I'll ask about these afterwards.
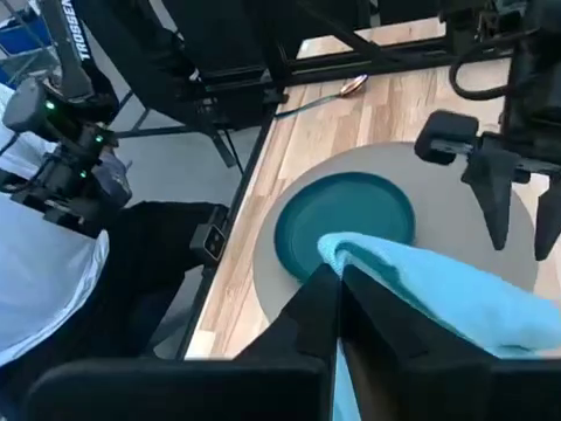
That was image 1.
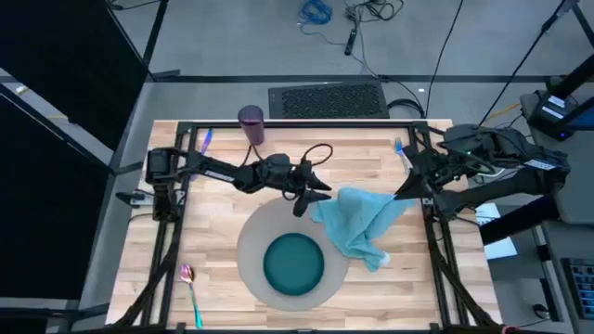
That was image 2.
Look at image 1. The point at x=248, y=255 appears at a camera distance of 58.4 centimeters.
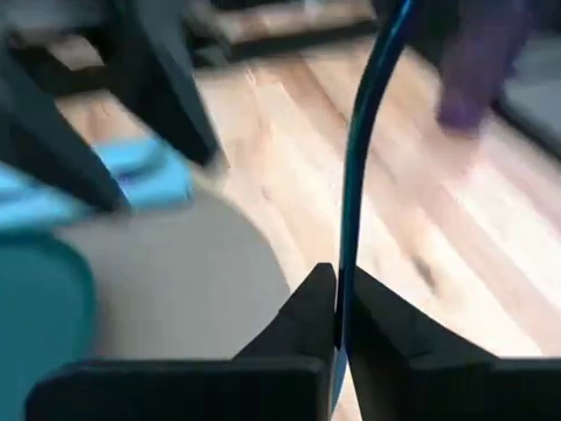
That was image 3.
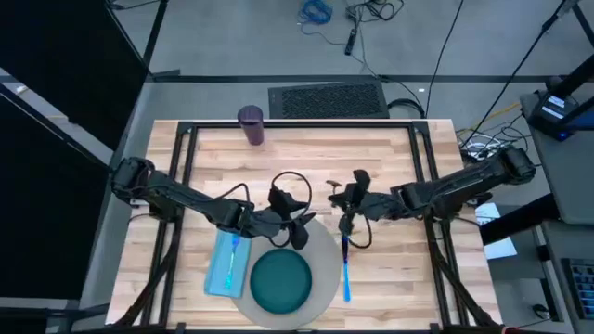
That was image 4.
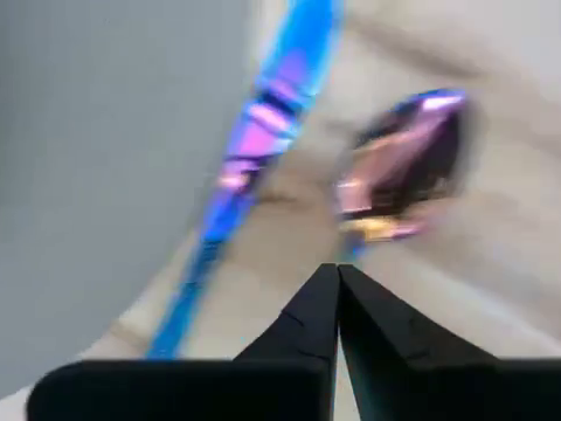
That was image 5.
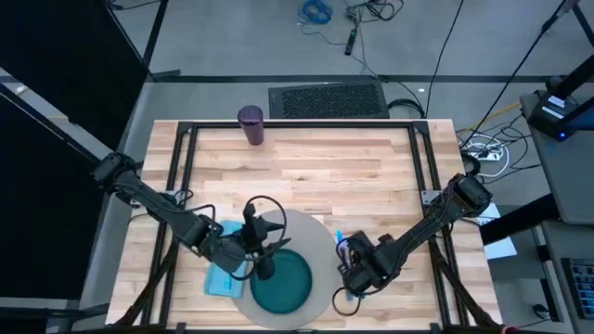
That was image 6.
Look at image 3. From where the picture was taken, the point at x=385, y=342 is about 6.5 centimeters away.
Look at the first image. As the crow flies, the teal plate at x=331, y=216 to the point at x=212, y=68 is 60.0 centimeters.
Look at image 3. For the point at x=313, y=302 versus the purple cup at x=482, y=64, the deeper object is the purple cup at x=482, y=64.
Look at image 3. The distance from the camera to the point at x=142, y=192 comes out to 39.0 centimeters.
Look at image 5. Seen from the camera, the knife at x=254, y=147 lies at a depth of 15.7 centimeters.
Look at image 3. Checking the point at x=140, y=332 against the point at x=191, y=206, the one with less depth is the point at x=140, y=332.
